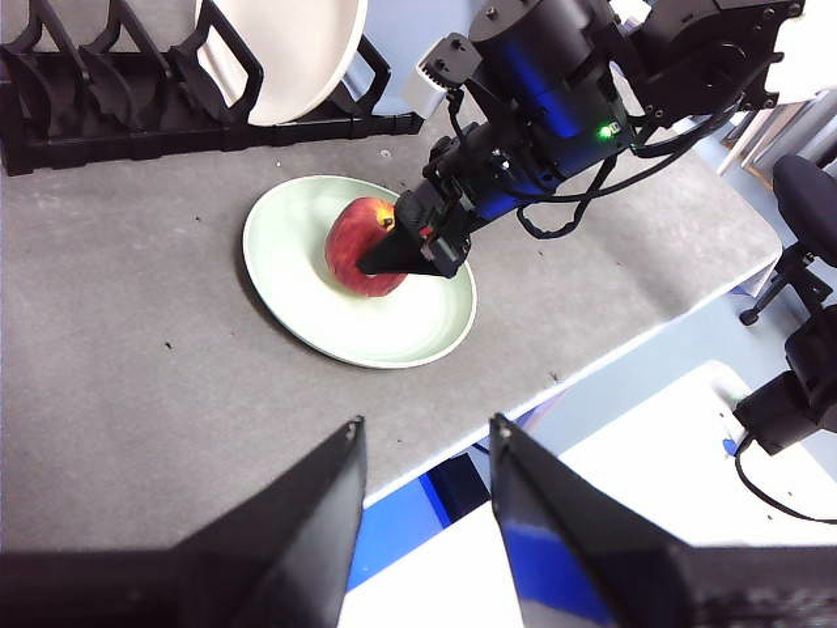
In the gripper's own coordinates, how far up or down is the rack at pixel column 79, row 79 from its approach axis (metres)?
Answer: 0.080 metres up
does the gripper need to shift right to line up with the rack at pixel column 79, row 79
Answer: no
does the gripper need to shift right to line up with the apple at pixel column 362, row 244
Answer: no
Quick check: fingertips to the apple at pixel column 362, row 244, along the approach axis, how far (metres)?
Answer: 0.312 metres
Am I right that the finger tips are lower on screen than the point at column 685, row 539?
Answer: no
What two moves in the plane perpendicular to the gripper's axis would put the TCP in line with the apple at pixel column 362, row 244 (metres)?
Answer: 0.048 metres left; 0.032 metres down
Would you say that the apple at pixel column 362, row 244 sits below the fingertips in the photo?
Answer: no
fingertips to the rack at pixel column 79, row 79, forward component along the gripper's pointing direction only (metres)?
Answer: 0.333 metres
